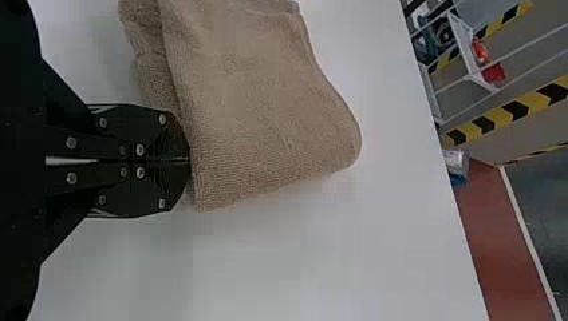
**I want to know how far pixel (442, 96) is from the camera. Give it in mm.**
2181

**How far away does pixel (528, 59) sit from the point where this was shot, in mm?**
1758

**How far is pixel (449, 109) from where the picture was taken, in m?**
2.130

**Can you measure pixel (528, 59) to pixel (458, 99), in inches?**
17.2

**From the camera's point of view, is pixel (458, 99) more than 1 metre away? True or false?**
true

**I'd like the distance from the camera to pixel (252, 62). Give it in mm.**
280

